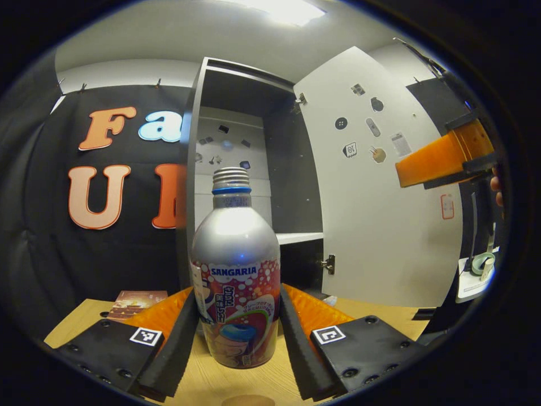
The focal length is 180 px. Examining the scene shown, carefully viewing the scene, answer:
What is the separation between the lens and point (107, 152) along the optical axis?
1.864ft

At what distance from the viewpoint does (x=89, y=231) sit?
47.2 centimetres

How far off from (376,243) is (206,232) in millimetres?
385

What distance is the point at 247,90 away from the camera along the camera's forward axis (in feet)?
1.871

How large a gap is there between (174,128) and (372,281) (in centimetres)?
109.7

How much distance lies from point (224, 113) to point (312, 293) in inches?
35.28

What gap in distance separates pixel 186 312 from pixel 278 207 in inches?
24.65

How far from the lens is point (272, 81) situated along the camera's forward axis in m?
0.538

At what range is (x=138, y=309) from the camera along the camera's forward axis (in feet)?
1.020

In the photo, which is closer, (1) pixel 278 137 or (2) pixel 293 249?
(2) pixel 293 249

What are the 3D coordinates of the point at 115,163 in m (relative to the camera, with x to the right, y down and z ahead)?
(-0.706, -0.219, 0.592)

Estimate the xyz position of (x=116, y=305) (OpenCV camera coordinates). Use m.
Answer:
(-0.412, 0.336, 0.285)

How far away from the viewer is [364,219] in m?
0.385

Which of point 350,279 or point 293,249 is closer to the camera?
point 350,279

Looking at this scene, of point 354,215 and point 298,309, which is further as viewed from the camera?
point 354,215

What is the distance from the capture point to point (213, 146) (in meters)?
0.677

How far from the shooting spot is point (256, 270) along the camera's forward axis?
0.325 feet
